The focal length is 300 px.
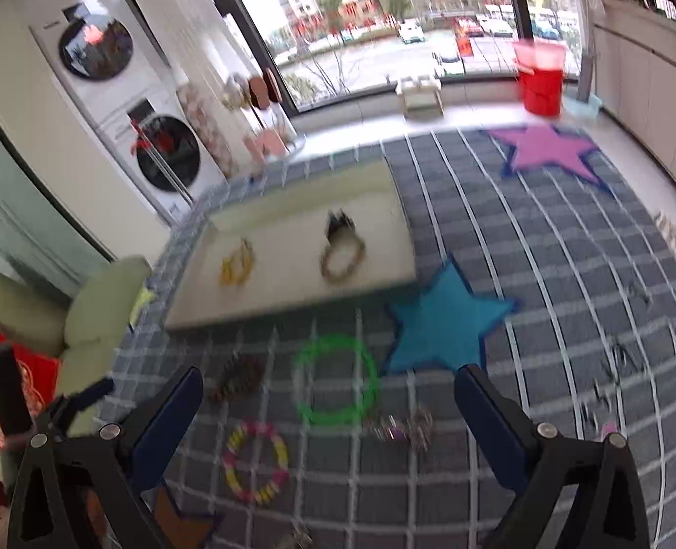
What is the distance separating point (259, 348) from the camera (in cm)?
28.1

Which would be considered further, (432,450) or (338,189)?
(338,189)

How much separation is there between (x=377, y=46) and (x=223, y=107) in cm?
107.8

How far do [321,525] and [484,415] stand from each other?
17.3 centimetres

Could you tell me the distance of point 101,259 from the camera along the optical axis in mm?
806

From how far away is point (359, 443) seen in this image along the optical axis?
0.643 ft

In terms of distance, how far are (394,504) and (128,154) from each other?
65.65 inches

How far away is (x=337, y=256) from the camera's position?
1.043ft

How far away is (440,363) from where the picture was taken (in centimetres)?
21.5

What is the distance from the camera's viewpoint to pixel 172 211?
1452mm

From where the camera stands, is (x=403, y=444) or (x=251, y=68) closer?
(x=403, y=444)

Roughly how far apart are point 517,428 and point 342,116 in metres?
2.144

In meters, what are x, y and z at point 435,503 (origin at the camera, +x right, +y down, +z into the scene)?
(0.068, 0.153, 0.150)

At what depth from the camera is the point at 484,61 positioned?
139.4 centimetres

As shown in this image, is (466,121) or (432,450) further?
(466,121)

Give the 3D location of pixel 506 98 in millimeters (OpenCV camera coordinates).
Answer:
(1125, -1167, 1487)

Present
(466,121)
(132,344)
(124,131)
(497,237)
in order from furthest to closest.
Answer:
1. (466,121)
2. (124,131)
3. (132,344)
4. (497,237)

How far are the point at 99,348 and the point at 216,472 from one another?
557 mm

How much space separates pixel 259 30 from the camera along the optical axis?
1.442 metres

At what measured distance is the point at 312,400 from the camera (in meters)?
0.230

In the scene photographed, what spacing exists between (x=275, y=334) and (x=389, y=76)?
199.4 centimetres

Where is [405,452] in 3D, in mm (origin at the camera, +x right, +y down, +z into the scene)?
(49, 126, 181)

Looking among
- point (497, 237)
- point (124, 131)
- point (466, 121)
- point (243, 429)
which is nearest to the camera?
point (243, 429)
